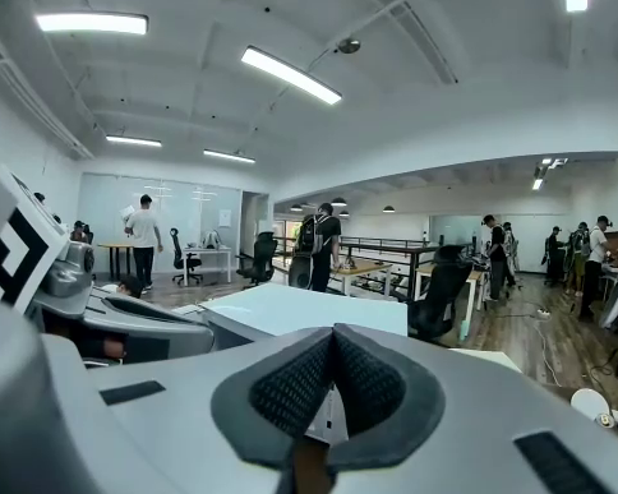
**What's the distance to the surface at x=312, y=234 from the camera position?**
The camera is 7.0 feet from the surface at x=312, y=234.

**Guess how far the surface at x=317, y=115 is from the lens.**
About 10.9 feet.

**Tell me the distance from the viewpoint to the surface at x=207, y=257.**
Estimated at 13.6 feet.

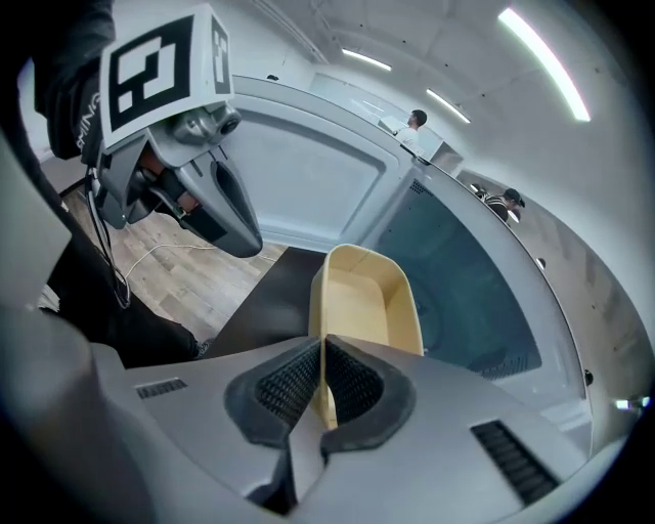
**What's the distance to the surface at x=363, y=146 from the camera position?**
The camera is 0.6 feet from the surface at x=363, y=146.

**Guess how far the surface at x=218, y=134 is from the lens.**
About 0.3 feet.

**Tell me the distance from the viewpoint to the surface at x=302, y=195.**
Estimated at 0.8 feet.

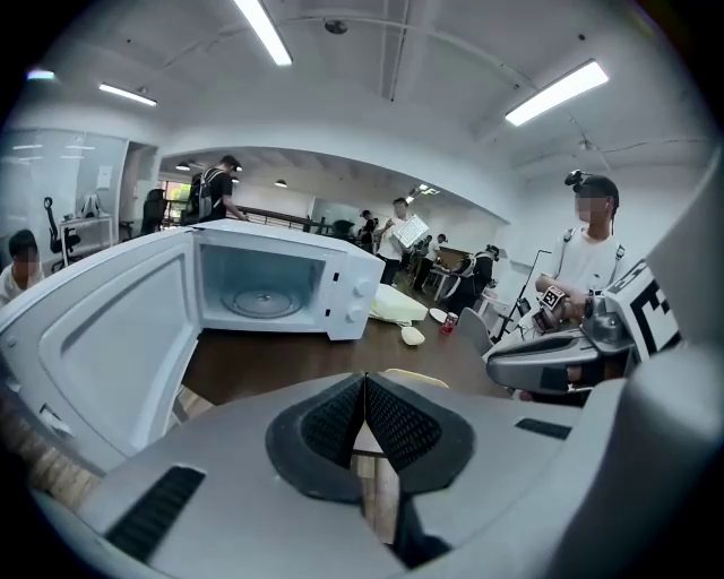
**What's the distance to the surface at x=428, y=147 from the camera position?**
The camera is 7.0 feet from the surface at x=428, y=147.

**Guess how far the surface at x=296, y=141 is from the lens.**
About 7.0 feet.

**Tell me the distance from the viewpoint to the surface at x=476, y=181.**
Estimated at 7.5 feet.

